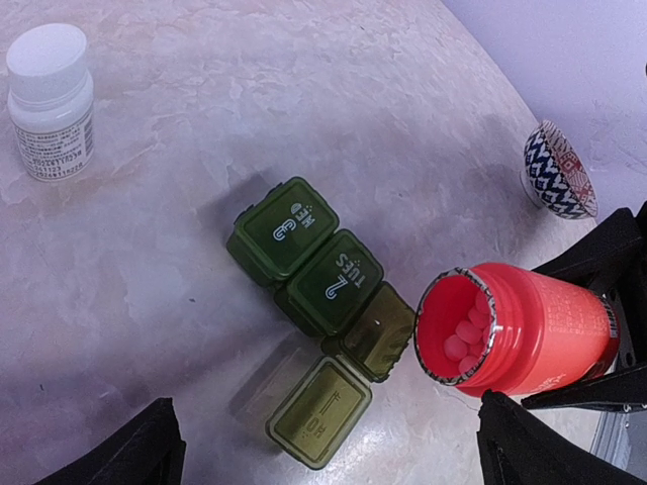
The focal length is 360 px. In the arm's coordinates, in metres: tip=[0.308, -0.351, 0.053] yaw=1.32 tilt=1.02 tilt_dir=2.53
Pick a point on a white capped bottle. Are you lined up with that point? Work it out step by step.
White capped bottle: at (50, 101)
Spot straight below the gripper: (288, 418)
Gap right in the picture ~ -0.102 m
Gap up in the picture ~ 0.082 m
Picture right, in the arm's axes = (cos(yaw), sin(yaw)) = (cos(1.32), sin(1.32)) = (0.248, 0.969)
Picture up, in the arm's axes = (-sin(yaw), cos(yaw)) = (-0.969, 0.248)
Move = gap right * picture right + gap up * picture up = -0.102 * (0.248, 0.969) + 0.082 * (-0.969, 0.248) = (-0.105, -0.079) m
Goal = tip + move = (0.308, -0.351) + (-0.105, -0.079) = (0.203, -0.430) m
Distance to move = sqrt((-0.105)**2 + (-0.079)**2) = 0.131 m
Lined up (within 0.02 m)? 0.131 >= 0.02, so no
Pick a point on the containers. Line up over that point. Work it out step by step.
Containers: at (334, 284)
Spot straight below the gripper: (288, 418)
Gap right in the picture ~ 0.015 m
Gap up in the picture ~ 0.051 m
Picture right, in the arm's axes = (cos(yaw), sin(yaw)) = (cos(1.32), sin(1.32)) = (0.248, 0.969)
Picture up, in the arm's axes = (-sin(yaw), cos(yaw)) = (-0.969, 0.248)
Move = gap right * picture right + gap up * picture up = 0.015 * (0.248, 0.969) + 0.051 * (-0.969, 0.248) = (-0.046, 0.027) m
Goal = tip + move = (0.308, -0.351) + (-0.046, 0.027) = (0.262, -0.324) m
Distance to move = sqrt((-0.046)**2 + 0.027**2) = 0.053 m
Lined up to begin with (within 0.02 m)? 0.053 >= 0.02, so no
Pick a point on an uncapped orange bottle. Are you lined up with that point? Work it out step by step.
Uncapped orange bottle: at (526, 327)
Spot straight below the gripper: (288, 418)
Gap right in the picture ~ 0.055 m
Gap up in the picture ~ 0.022 m
Picture right, in the arm's axes = (cos(yaw), sin(yaw)) = (cos(1.32), sin(1.32)) = (0.248, 0.969)
Picture up, in the arm's axes = (-sin(yaw), cos(yaw)) = (-0.969, 0.248)
Move = gap right * picture right + gap up * picture up = 0.055 * (0.248, 0.969) + 0.022 * (-0.969, 0.248) = (-0.008, 0.059) m
Goal = tip + move = (0.308, -0.351) + (-0.008, 0.059) = (0.300, -0.292) m
Distance to move = sqrt((-0.008)**2 + 0.059**2) = 0.060 m
Lined up (within 0.02 m)? 0.060 >= 0.02, so no
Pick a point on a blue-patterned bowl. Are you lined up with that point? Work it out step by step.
Blue-patterned bowl: at (558, 172)
Spot straight below the gripper: (288, 418)
Gap right in the picture ~ 0.242 m
Gap up in the picture ~ 0.181 m
Picture right, in the arm's axes = (cos(yaw), sin(yaw)) = (cos(1.32), sin(1.32)) = (0.248, 0.969)
Picture up, in the arm's axes = (-sin(yaw), cos(yaw)) = (-0.969, 0.248)
Move = gap right * picture right + gap up * picture up = 0.242 * (0.248, 0.969) + 0.181 * (-0.969, 0.248) = (-0.115, 0.279) m
Goal = tip + move = (0.308, -0.351) + (-0.115, 0.279) = (0.193, -0.072) m
Distance to move = sqrt((-0.115)**2 + 0.279**2) = 0.302 m
Lined up (within 0.02 m)? 0.302 >= 0.02, so no
